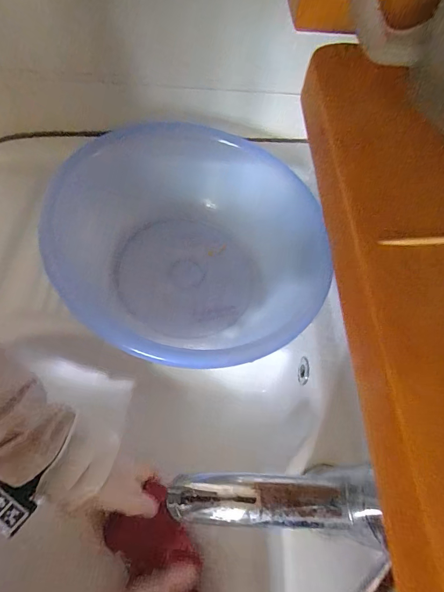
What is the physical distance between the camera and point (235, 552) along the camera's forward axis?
16.52 inches

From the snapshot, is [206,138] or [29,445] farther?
[206,138]

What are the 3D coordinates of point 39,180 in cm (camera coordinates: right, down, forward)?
(-25.2, -16.0, 47.2)

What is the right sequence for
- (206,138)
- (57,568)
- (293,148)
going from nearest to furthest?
1. (57,568)
2. (206,138)
3. (293,148)

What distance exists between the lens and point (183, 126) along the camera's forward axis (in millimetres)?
460

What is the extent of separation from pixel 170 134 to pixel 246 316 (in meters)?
0.265

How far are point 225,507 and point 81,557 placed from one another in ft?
0.991

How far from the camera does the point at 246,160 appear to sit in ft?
1.576

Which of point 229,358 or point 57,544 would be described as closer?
point 229,358

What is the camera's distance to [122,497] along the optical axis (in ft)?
1.204

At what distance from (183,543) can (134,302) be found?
0.310m

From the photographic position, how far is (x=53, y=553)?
1.262 feet

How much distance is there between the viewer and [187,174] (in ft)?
1.585

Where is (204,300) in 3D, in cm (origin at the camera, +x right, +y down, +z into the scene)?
(-2.4, 0.6, 47.6)

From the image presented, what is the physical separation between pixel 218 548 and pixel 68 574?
0.172 metres

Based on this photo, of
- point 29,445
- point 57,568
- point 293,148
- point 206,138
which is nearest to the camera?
point 29,445

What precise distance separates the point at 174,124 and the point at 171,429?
0.426 metres

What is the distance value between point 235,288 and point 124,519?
328mm

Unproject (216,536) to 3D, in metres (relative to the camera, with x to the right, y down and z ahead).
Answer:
(-0.007, 0.305, 0.432)

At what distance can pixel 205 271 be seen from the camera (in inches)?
19.57

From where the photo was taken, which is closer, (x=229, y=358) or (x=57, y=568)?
(x=229, y=358)

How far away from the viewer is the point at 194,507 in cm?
20.9

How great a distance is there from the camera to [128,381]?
1.563 feet
